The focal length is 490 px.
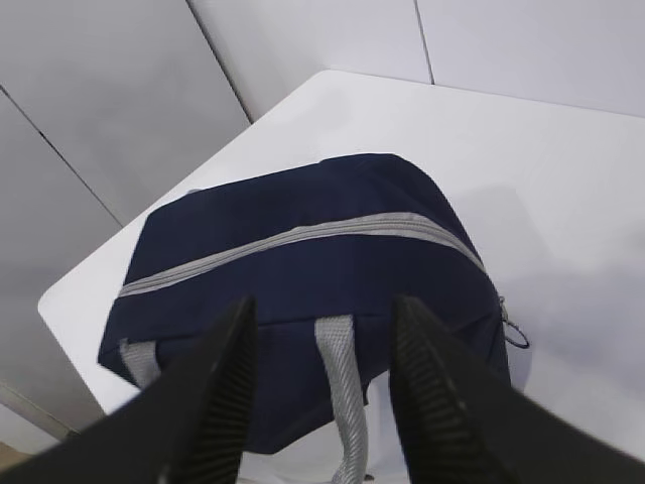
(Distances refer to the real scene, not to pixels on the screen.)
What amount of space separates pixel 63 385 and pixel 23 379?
0.338 feet

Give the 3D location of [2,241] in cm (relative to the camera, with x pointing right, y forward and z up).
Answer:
(-69.4, 107.4, -3.9)

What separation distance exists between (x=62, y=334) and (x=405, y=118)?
546mm

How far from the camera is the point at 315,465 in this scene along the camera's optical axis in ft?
1.00

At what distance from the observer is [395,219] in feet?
0.90

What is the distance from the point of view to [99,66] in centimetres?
107.1

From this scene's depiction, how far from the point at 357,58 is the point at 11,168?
754 mm

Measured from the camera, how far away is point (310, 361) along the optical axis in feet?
0.83

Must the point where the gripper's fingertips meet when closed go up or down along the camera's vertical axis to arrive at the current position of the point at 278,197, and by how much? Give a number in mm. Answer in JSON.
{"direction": "up", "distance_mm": 42}

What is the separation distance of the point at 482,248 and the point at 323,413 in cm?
28.7

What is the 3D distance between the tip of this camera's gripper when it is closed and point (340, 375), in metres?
0.13

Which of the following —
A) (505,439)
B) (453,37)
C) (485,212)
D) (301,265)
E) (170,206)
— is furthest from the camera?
(453,37)

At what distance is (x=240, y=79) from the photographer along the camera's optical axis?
4.092ft

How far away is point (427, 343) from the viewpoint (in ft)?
0.30

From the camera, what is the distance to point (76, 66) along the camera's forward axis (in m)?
1.04

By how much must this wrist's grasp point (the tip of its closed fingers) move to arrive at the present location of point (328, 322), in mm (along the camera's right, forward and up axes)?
(3, 122, -23)

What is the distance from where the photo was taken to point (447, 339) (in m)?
0.10

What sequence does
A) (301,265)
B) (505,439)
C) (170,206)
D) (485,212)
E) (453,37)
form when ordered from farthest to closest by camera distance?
(453,37)
(485,212)
(170,206)
(301,265)
(505,439)

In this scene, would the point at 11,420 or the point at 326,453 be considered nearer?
the point at 326,453

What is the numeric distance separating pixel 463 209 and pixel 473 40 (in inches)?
9.67

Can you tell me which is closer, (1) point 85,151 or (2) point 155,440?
(2) point 155,440

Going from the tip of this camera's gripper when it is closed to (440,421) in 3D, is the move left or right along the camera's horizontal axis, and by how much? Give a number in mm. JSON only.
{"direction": "right", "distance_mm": 19}

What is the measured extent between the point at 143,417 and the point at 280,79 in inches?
42.87

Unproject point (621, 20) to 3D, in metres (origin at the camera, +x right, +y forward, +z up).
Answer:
(0.296, 0.497, 0.202)

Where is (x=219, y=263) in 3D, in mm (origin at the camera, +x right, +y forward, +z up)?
(-64, 299, -24)

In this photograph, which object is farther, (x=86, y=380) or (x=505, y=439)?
(x=86, y=380)

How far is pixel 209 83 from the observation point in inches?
48.93
